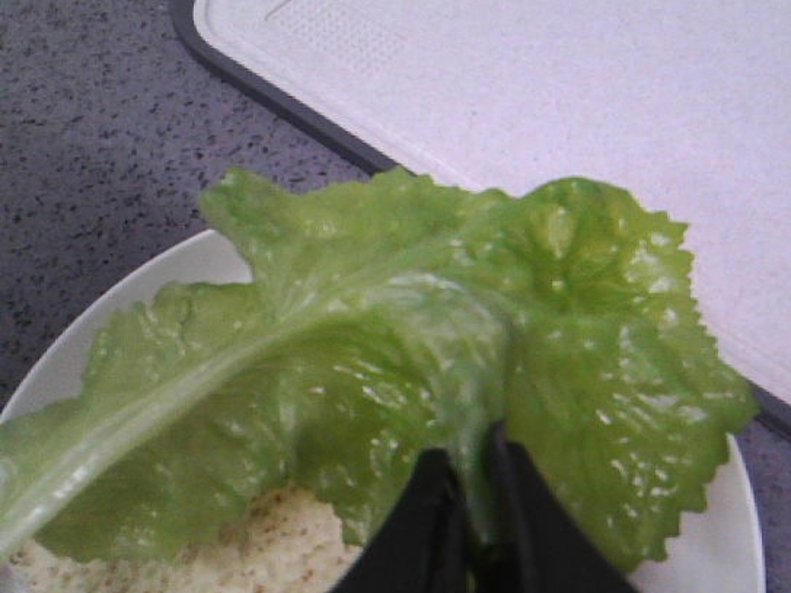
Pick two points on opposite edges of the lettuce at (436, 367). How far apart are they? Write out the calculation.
Real size ≈ 13.0 cm
Endpoints: (89, 361), (736, 373)
Size in the image = √((736 - 89)² + (373 - 361)²) = 647 px
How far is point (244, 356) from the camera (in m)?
0.139
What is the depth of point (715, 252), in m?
0.224
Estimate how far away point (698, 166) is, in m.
0.240
